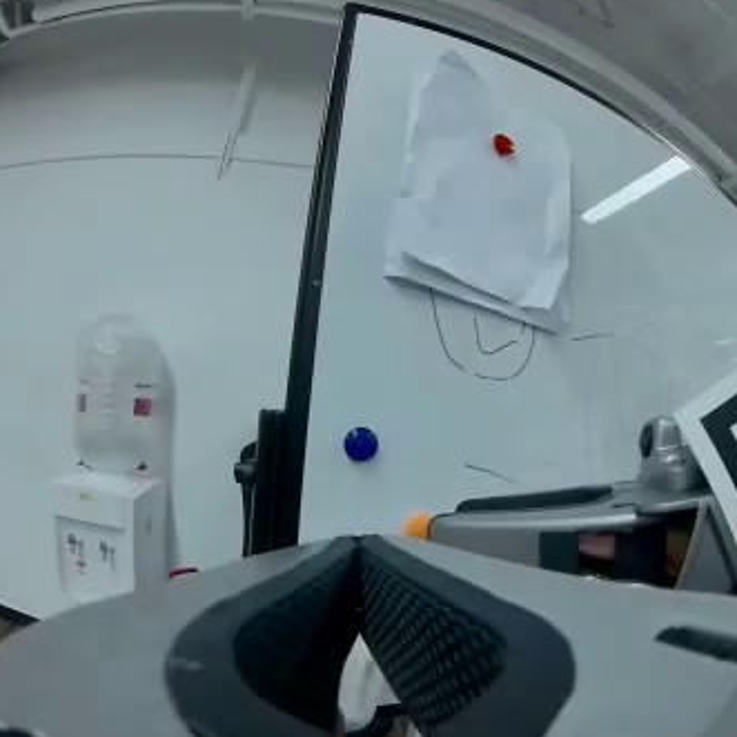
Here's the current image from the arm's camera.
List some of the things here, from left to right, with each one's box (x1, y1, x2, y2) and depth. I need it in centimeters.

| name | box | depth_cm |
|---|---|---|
| white water dispenser | [53, 470, 167, 606] | 80.1 |
| clear plastic water jug | [76, 316, 169, 474] | 91.2 |
| blue magnet | [343, 428, 379, 463] | 27.8 |
| white paper sheet | [387, 51, 570, 330] | 32.9 |

